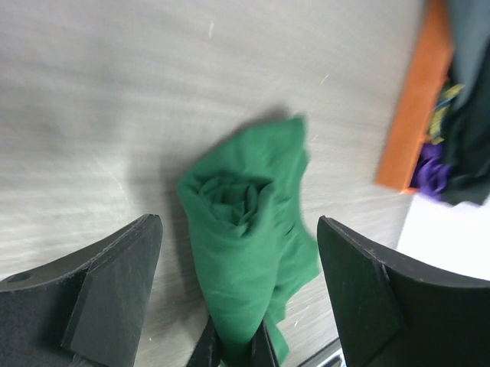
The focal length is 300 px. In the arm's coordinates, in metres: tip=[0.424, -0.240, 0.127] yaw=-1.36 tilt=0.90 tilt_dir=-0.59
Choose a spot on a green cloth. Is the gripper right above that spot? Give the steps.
Green cloth: at (256, 251)
Going straight down, the gripper lands at: (146, 180)
Gap right in the image ≈ 0.055 m
Gap up in the image ≈ -0.056 m
Image right, in the arm's axes = (cos(yaw), sin(yaw)) = (cos(-1.36), sin(-1.36)) = (0.209, -0.978)
Image up, in the arm's axes = (-sin(yaw), cos(yaw)) = (0.978, 0.209)
Move = gap right × image right + gap up × image up = 0.055 × (0.209, -0.978) + (-0.056) × (0.978, 0.209) = (-0.043, -0.065) m
Goal = tip + move = (0.424, -0.240) + (-0.043, -0.065) = (0.381, -0.305) m
Length of the move = √((-0.043)² + (-0.065)²) = 0.078 m
Lined up (within 0.02 m)? 0.078 ≥ 0.02, so no
